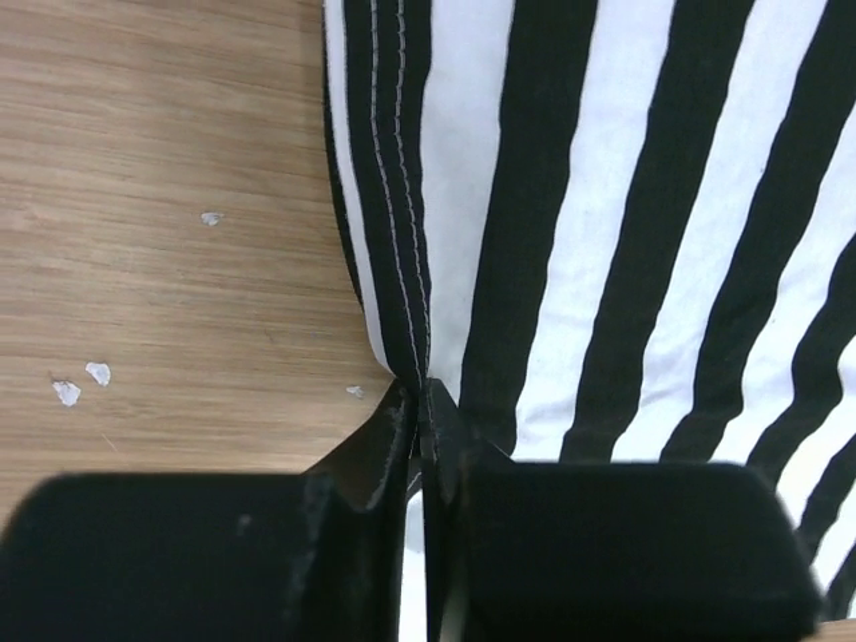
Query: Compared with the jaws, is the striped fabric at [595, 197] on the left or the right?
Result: Right
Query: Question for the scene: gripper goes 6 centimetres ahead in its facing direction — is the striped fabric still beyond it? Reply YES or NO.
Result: NO
